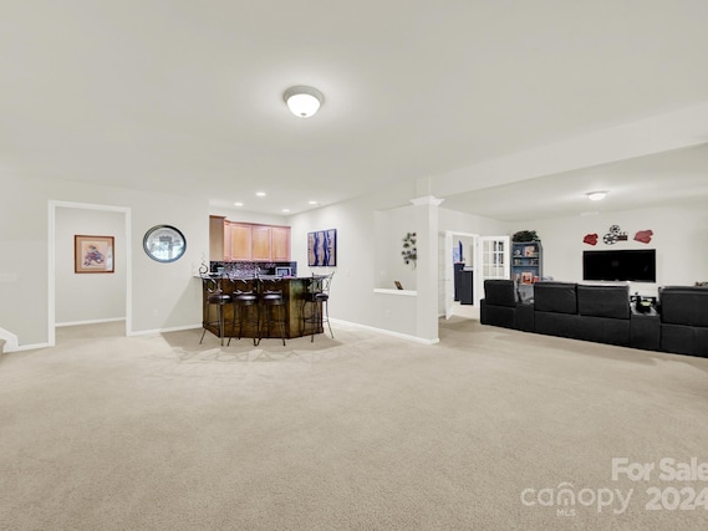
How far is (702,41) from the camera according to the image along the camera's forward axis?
6.66 feet

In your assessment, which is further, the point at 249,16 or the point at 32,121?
the point at 32,121

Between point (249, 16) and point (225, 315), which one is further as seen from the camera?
point (225, 315)

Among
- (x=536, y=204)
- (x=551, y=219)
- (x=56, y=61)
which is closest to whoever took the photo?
(x=56, y=61)

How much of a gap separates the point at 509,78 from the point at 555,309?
450 centimetres

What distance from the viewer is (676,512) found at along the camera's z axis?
1726 millimetres

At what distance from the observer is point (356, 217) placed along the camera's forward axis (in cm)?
642

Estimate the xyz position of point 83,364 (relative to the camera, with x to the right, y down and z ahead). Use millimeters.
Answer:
(-3358, 1236, 3928)

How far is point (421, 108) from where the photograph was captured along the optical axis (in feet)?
9.24

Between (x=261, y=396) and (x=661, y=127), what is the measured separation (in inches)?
173

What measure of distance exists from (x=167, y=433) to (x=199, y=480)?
2.30 ft

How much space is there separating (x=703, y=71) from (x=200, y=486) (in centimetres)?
420

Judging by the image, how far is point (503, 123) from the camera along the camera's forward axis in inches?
124

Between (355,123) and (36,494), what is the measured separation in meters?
3.39

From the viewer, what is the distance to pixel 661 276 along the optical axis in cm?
769

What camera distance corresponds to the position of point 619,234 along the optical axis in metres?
8.24

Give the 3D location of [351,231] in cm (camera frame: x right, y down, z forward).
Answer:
(-7, -67, 655)

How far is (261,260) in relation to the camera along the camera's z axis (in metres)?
7.78

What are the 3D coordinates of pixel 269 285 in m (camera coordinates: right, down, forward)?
(-1.40, 0.33, 5.31)

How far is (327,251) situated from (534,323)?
416 centimetres

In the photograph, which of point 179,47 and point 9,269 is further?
point 9,269

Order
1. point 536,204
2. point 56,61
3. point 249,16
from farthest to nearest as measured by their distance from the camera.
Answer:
point 536,204 > point 56,61 > point 249,16

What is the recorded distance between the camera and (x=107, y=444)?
219 cm
